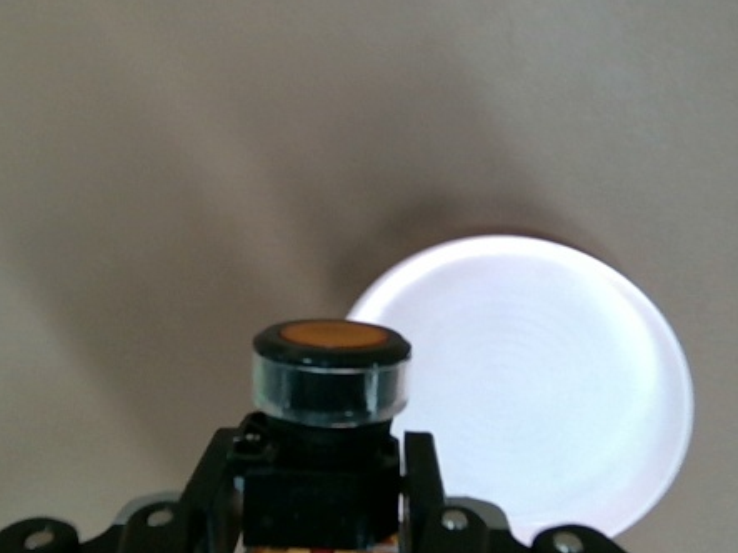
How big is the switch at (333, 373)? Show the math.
Physical size ~ 3.2 cm
Edges: (252, 369), (405, 377)
Size in pixels = sqrt((405 - 252)**2 + (377 - 369)**2) = 153 px
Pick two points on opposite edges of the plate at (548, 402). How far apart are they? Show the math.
Physical size ~ 17.9 cm
Edges: (422, 253), (651, 509)
Size in pixels = sqrt((651 - 422)**2 + (509 - 253)**2) = 343 px
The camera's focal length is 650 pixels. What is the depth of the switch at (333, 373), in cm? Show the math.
Depth = focal length * physical size / size in pixels = 650 * 3.2 / 153 = 13.6 cm
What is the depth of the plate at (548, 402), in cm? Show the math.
Depth = focal length * physical size / size in pixels = 650 * 17.9 / 343 = 33.9 cm
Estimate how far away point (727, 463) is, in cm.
33.9
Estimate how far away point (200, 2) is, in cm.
33.6
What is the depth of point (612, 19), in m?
0.302
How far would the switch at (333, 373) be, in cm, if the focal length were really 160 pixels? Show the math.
Depth = focal length * physical size / size in pixels = 160 * 3.2 / 153 = 3.3 cm
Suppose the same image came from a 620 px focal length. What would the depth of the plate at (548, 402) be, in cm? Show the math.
Depth = focal length * physical size / size in pixels = 620 * 17.9 / 343 = 32.4 cm
